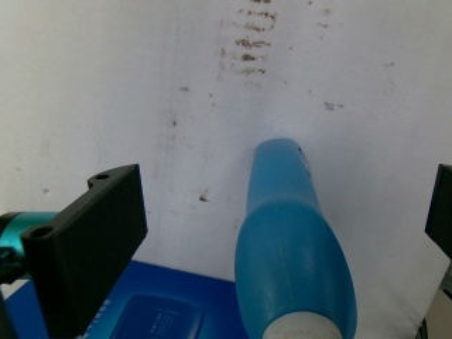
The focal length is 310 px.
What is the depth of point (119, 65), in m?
0.261
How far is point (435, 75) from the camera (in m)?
0.258
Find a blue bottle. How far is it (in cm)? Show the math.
Position in the image: (293, 271)
Opposite edges: (236, 252), (334, 234)
Span in the image = sqrt((334 - 236)**2 + (252 - 234)**2) = 100 px
Physical span ~ 4.4 cm
Distance from the camera = focal length * physical span / span in the image = 310 * 4.4 / 100 = 13.6 cm
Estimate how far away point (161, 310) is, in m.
0.267
